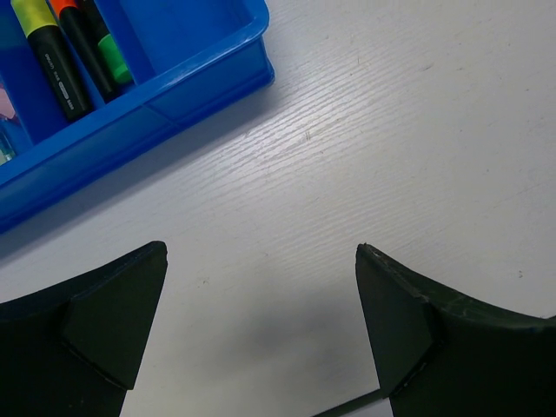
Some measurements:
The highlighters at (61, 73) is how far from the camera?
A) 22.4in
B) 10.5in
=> B
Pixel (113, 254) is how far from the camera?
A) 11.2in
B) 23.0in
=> A
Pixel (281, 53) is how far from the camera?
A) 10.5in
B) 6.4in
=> A
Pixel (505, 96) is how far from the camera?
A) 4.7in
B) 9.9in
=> B
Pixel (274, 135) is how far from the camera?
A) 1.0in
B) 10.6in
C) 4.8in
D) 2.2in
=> B
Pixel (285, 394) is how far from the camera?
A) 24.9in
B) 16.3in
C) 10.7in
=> C
